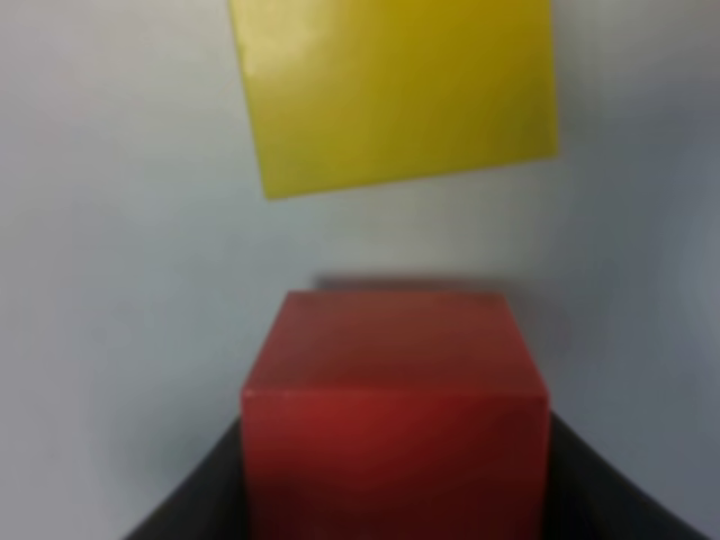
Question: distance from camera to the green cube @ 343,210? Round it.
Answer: I can't answer that: there isn't a green cube in the photo.

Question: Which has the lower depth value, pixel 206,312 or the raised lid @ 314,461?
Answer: I can't tell, because I don't see any raised lid.

